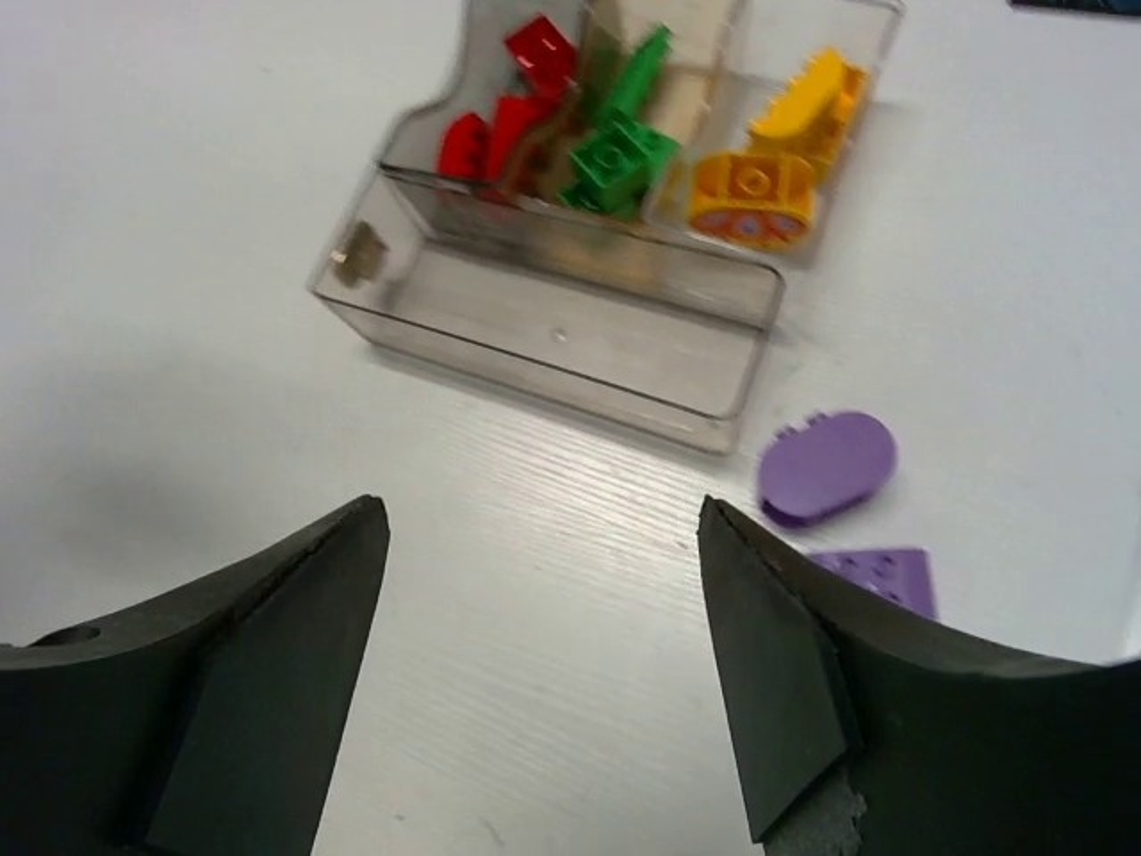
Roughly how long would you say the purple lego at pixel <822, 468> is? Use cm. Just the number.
6.5
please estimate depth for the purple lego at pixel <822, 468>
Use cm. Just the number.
31.4
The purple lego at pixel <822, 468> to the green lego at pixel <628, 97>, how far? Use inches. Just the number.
9.4
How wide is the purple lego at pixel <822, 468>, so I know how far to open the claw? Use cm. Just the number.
4.0
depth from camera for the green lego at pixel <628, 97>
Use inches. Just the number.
15.7
